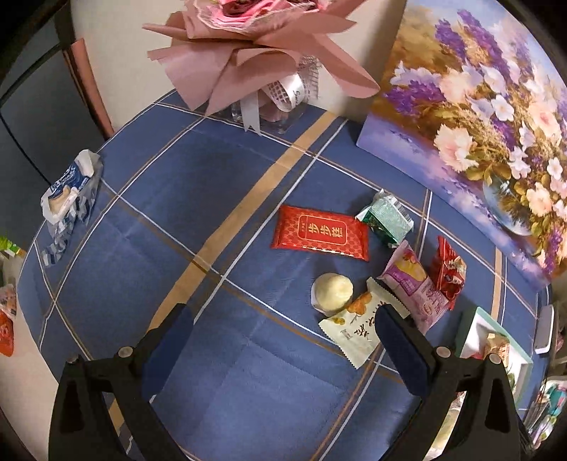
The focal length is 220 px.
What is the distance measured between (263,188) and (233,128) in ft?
0.506

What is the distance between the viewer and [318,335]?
21.6 centimetres

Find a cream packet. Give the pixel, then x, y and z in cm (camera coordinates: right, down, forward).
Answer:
[358,328], at (7.9, 8.9, 20.4)

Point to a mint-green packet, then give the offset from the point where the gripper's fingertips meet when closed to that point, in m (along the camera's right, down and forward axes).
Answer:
(386,218), offset (0.131, -0.066, 0.120)

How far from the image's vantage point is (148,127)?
35.2 centimetres

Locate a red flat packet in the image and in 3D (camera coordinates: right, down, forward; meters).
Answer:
(321, 233), at (0.046, -0.012, 0.255)

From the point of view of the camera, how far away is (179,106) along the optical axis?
385 millimetres

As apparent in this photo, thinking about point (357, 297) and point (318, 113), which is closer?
point (357, 297)

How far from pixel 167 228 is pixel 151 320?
0.119 metres

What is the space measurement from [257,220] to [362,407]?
0.261m

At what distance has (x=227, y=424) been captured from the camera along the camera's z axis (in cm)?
16.7

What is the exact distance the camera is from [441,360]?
0.187ft

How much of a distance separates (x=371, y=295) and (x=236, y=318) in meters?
0.148

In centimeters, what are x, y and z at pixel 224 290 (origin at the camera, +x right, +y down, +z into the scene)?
(-6.4, 5.3, 23.1)

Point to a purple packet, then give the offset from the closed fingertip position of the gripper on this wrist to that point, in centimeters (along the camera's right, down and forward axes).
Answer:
[415,284], offset (14.8, 1.1, 7.7)

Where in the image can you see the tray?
(468, 330)

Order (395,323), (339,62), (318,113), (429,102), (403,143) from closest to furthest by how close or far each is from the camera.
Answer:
(395,323), (339,62), (429,102), (403,143), (318,113)

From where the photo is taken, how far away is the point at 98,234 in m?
0.248

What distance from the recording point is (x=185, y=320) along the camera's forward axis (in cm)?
9.3

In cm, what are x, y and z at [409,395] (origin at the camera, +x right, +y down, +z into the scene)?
(15.5, 18.7, 18.3)

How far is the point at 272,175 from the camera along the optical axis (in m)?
0.301

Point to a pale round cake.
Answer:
[333, 293]

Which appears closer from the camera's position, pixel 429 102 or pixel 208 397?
pixel 208 397
